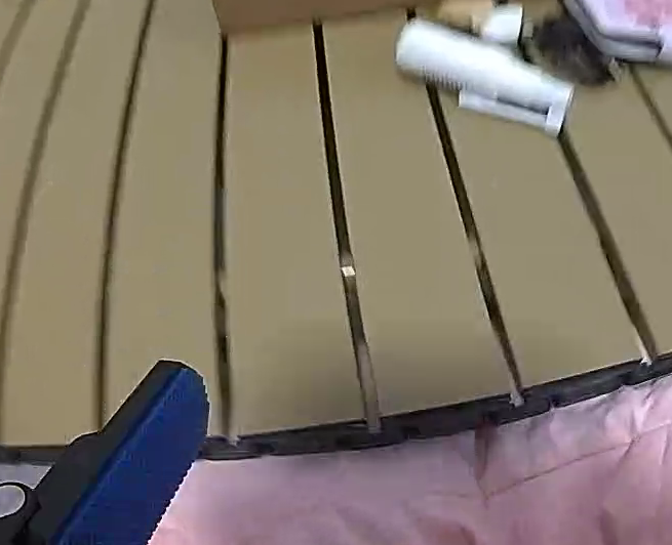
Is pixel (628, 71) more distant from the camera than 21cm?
Yes.
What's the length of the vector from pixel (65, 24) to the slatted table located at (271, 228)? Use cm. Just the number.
25.0
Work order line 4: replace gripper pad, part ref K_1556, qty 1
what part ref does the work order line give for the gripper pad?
K_1556
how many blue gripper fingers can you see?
There is one blue gripper finger in view.
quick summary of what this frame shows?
A wrist-camera view of a tan slatted surface with a white cylindrical object and some other items near the top right, pink fabric along the bottom, and a blue and black gripper finger at lower left.
